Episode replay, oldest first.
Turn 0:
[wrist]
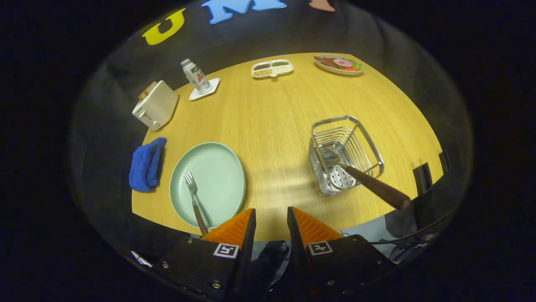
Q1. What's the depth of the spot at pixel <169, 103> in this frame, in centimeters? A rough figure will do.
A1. Approximately 41cm

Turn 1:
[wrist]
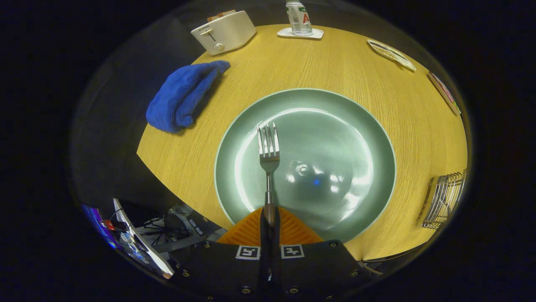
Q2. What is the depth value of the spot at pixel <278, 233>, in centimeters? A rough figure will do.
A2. Approximately 9cm

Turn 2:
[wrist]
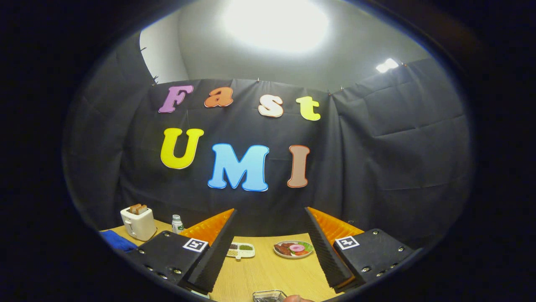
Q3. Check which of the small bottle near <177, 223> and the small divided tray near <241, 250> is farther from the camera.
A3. The small divided tray

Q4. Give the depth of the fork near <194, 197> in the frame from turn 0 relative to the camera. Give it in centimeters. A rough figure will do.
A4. Approximately 26cm

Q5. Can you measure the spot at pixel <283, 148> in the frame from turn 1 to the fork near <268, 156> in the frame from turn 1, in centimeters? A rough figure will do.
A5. Approximately 2cm

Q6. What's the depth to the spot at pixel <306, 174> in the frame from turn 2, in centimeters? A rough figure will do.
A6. Approximately 82cm

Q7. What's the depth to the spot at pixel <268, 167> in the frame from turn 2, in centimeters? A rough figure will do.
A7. Approximately 76cm

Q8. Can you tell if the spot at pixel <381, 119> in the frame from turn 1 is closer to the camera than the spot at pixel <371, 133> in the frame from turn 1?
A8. No

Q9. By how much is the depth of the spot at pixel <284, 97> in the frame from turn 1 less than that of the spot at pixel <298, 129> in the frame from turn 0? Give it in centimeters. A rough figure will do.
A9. 14cm

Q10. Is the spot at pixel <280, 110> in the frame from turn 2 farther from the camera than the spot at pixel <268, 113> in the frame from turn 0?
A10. Yes

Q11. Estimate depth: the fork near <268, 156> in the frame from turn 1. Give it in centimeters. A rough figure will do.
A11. Approximately 17cm

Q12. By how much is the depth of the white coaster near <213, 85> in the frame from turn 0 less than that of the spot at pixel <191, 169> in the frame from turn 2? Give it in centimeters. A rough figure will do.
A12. 18cm

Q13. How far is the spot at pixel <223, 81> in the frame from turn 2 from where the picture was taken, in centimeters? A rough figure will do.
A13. Approximately 77cm

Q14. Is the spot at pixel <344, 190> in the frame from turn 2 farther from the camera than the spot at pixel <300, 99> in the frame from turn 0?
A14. Yes

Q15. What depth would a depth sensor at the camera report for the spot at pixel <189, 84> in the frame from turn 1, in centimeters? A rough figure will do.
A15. Approximately 16cm

